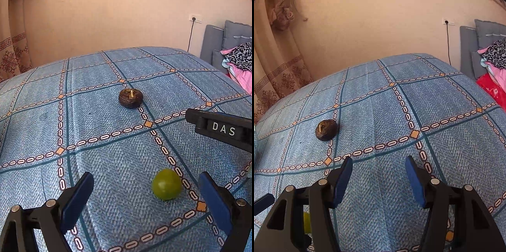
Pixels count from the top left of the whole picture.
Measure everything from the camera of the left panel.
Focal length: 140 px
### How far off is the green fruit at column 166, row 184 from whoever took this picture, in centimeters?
Roughly 11.2 centimeters.

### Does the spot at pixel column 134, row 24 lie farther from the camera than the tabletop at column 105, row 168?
yes

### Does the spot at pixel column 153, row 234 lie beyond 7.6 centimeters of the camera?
yes

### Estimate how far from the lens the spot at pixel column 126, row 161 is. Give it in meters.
About 0.159 meters from the camera.

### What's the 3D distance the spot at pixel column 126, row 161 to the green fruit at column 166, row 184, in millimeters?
Best guess: 59 millimeters.

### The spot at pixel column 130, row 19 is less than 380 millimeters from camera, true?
no

